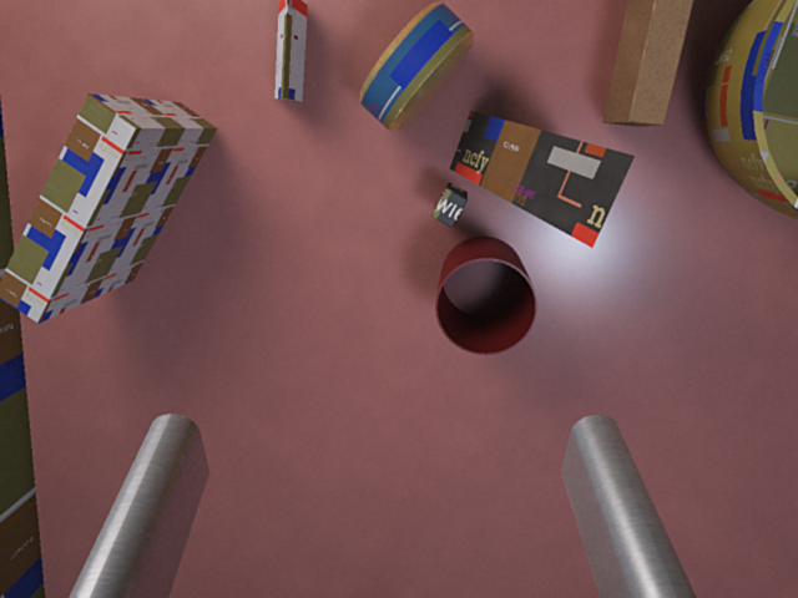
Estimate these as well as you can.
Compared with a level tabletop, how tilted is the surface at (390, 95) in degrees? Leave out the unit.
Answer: 32
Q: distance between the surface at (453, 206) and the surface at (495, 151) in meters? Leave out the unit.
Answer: 0.047
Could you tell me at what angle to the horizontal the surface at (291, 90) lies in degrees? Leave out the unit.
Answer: 90
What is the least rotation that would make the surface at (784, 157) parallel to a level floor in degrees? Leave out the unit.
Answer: 0
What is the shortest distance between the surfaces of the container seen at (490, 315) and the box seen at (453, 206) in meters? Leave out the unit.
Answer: 0.020
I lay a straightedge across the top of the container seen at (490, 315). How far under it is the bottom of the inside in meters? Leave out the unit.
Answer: 0.084
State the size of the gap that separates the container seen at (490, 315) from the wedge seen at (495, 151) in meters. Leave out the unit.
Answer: 0.038
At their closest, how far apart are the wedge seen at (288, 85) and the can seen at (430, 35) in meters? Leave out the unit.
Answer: 0.054
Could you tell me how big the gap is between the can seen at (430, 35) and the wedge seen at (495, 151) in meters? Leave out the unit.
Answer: 0.028
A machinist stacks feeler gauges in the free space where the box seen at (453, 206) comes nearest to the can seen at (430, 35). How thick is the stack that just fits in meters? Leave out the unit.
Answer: 0.053
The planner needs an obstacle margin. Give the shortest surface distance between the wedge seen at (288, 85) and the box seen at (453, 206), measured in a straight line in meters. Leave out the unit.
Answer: 0.131
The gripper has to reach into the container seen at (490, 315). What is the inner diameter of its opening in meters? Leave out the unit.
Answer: 0.066
